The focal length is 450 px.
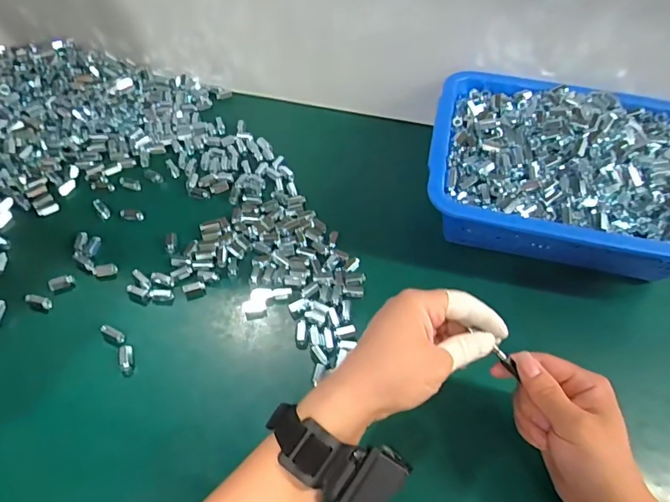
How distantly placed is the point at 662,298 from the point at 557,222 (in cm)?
16.3

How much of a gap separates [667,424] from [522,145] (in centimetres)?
30.3

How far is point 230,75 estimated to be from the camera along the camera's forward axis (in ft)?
2.13

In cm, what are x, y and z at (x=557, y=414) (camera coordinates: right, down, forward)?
(16.3, 12.0, 32.8)

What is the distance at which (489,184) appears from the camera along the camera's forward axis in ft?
1.49

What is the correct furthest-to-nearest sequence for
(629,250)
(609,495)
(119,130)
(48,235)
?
(119,130) → (48,235) → (629,250) → (609,495)

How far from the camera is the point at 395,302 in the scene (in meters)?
0.35

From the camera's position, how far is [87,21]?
637 mm

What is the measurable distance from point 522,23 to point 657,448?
447 millimetres

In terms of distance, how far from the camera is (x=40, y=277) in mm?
483

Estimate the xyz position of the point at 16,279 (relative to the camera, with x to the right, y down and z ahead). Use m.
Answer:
(-0.333, 0.029, 0.483)

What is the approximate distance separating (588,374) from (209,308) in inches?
13.93

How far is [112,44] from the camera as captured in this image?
65.5 centimetres

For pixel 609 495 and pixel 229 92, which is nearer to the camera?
pixel 609 495

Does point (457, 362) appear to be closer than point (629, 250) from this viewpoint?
Yes

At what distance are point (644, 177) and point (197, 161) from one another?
0.51 meters

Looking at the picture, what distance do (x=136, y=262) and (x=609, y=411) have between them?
0.46 m

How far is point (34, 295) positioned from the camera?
0.47 meters

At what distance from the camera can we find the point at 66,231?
1.704ft

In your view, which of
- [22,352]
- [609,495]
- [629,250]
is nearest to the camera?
[609,495]

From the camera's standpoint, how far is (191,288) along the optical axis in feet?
1.57

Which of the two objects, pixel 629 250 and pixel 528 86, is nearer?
pixel 629 250

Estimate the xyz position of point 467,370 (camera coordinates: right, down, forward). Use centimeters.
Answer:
(12.7, 11.4, 42.9)
